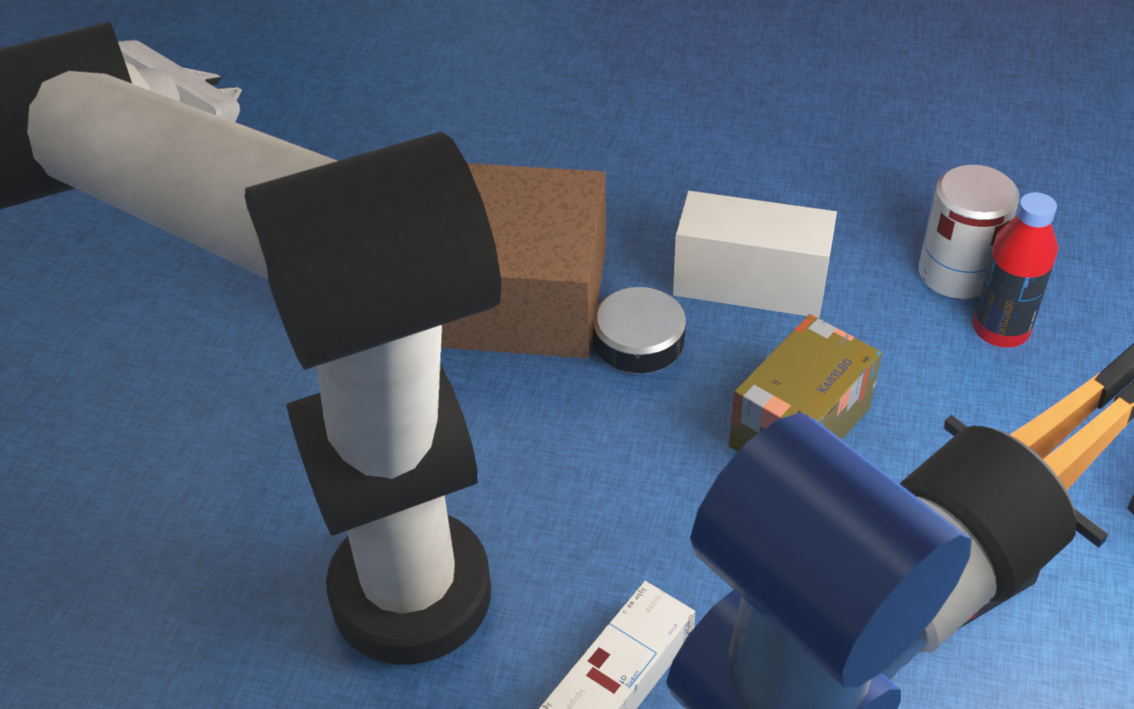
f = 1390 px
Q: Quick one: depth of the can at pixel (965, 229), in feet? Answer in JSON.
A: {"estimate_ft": 4.1}
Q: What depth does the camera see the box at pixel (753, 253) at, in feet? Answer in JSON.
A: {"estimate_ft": 4.2}
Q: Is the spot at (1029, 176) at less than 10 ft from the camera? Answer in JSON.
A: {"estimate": true}
